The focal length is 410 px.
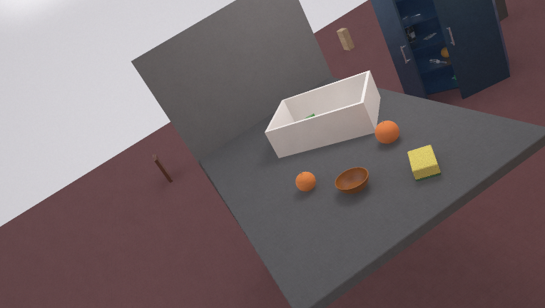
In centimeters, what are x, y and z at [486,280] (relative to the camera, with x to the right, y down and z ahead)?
(81.5, 48.3, 158.5)

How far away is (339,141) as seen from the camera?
1.451 m

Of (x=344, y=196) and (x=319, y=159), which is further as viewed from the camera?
(x=319, y=159)

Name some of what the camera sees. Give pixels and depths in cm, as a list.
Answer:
- bowl (352,180): 120.9 cm
- sponge (424,163): 107.4 cm

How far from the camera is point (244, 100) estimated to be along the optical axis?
6.309 feet

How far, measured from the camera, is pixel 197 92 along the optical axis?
6.026 feet

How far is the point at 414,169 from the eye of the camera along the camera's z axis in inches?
42.20

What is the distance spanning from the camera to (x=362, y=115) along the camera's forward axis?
1.368 meters

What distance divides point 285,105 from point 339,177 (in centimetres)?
58.9

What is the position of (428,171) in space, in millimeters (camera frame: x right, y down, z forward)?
(401, 45, 1064)

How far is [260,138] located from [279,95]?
28.9 centimetres

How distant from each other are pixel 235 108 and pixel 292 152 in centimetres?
50.4

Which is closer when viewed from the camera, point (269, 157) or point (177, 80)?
point (269, 157)

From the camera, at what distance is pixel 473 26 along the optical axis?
8.211 feet

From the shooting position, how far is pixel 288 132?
1488 millimetres

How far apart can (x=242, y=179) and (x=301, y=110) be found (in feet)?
1.291

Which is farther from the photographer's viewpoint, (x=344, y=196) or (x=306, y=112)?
(x=306, y=112)

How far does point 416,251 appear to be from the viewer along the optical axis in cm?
185.3
